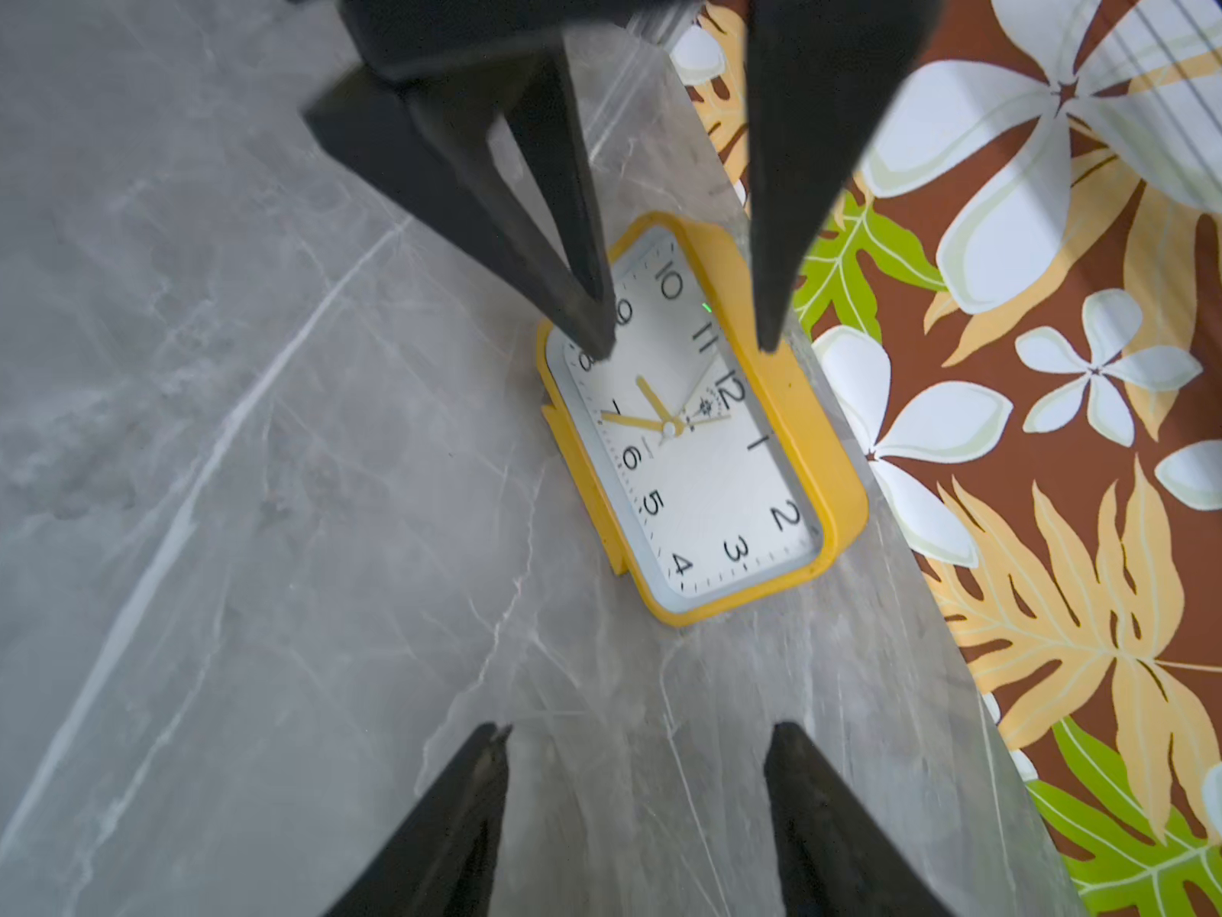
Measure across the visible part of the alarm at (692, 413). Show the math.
Physical size ≈ 10.8 cm
Edges: (571, 470), (799, 364)
Size in pixels = sqrt((799 - 571)^2 + (470 - 364)^2) = 251 px
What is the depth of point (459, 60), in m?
0.066
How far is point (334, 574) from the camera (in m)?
0.176
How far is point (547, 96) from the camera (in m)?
0.113
